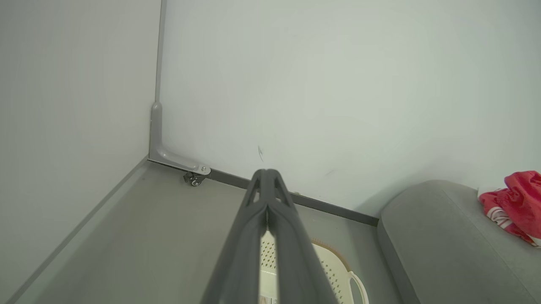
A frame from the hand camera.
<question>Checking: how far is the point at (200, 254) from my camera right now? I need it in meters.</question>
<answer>I'd say 0.527 meters.</answer>
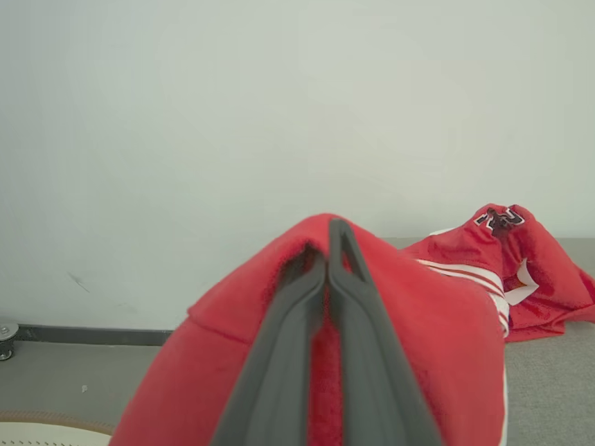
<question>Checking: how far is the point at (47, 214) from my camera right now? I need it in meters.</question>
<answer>I'd say 0.614 meters.</answer>
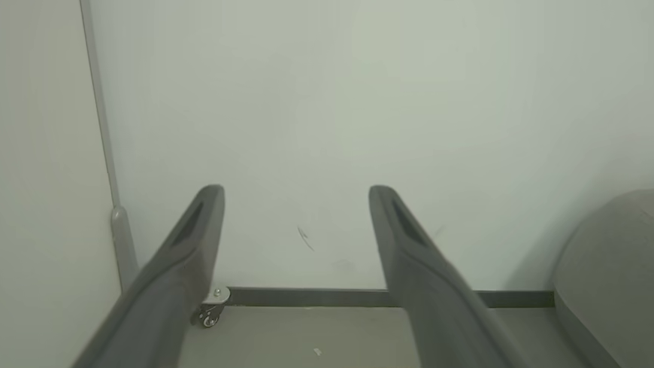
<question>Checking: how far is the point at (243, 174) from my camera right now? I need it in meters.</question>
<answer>I'd say 0.631 meters.</answer>
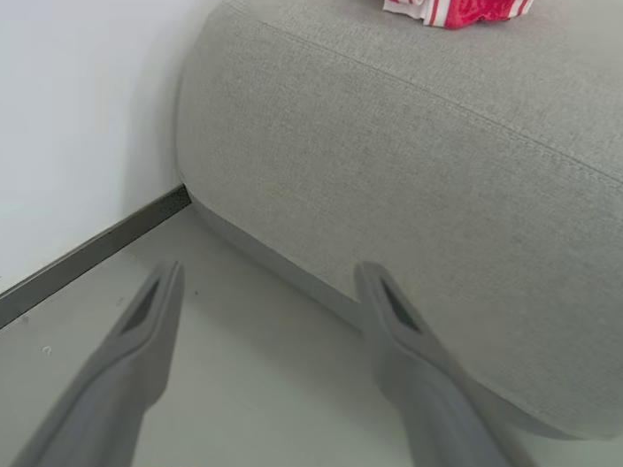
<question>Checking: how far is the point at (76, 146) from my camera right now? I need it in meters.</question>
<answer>I'd say 0.426 meters.</answer>
